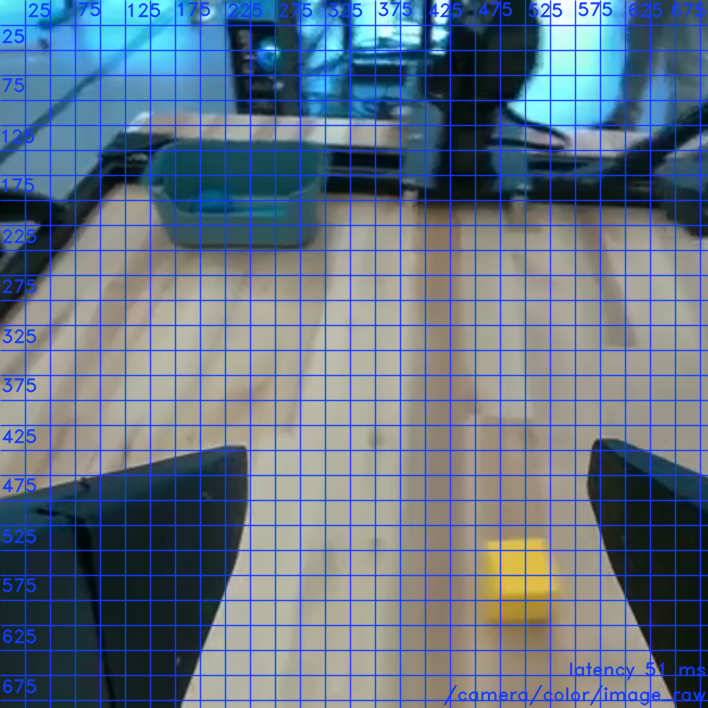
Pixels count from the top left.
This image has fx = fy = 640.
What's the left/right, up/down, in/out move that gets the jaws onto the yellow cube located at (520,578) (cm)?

About 6.7 cm right, 14.8 cm down and 15.6 cm forward.

